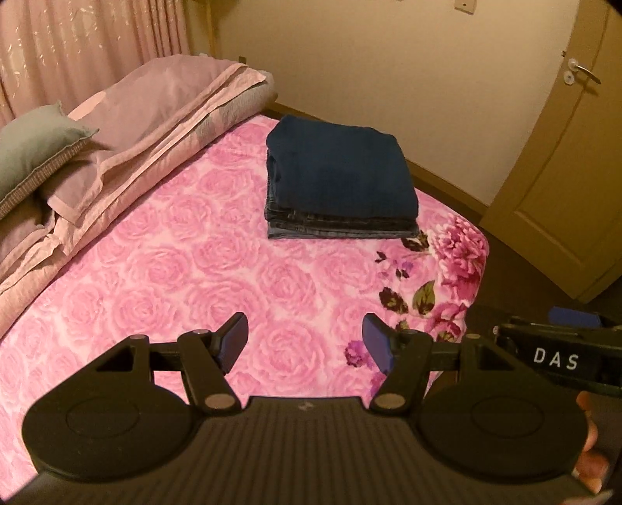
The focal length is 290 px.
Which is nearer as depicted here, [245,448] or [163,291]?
[245,448]

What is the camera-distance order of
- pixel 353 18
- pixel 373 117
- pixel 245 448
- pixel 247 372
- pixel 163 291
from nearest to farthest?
1. pixel 245 448
2. pixel 247 372
3. pixel 163 291
4. pixel 353 18
5. pixel 373 117

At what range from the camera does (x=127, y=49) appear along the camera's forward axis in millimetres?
1160

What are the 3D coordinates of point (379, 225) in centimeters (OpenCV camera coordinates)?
(15.0, -5.3, 57.7)

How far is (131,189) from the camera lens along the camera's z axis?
1.982 ft

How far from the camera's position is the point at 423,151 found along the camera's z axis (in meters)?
1.477

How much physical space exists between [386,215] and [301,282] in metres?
0.215

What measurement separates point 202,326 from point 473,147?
4.799 ft

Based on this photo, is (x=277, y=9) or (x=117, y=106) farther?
(x=277, y=9)

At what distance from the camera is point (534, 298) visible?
1136 mm

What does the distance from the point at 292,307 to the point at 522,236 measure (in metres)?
1.383

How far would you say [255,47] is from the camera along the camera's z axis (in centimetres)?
158.2

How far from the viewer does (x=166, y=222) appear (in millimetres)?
625

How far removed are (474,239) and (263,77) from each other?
2.655 ft

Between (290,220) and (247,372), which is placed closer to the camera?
(247,372)

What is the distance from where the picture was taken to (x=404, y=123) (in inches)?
56.25

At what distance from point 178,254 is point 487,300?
4.133 feet

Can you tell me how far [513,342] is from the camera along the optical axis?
0.111 m

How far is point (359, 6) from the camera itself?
1044mm

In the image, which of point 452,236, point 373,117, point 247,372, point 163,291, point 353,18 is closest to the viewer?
point 247,372

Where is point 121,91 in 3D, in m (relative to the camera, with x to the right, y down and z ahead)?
(-0.608, -0.529, 0.707)

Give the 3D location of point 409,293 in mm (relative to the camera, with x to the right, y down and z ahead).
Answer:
(202, 83, 534)

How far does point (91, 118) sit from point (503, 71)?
1.601 m
